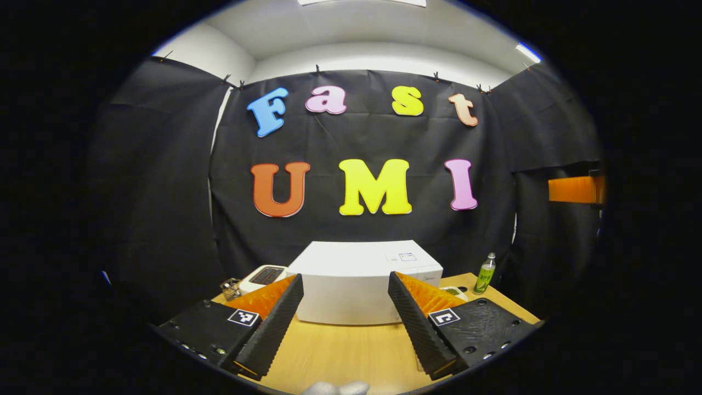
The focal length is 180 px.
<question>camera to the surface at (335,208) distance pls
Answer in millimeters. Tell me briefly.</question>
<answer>Relative to the camera, the surface at (335,208) sits at a depth of 796 mm.</answer>
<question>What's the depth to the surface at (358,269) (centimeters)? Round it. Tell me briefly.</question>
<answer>The distance between the lens and the surface at (358,269) is 37 cm.</answer>
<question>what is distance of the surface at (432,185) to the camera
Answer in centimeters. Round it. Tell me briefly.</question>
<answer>From the viewpoint of this photo, the surface at (432,185) is 77 cm away.</answer>
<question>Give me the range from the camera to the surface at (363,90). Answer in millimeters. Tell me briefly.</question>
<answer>From the lens, the surface at (363,90) is about 788 mm away.</answer>
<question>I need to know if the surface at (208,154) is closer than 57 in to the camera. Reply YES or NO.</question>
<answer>YES</answer>
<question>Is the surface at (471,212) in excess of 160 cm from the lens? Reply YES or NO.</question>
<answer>NO</answer>
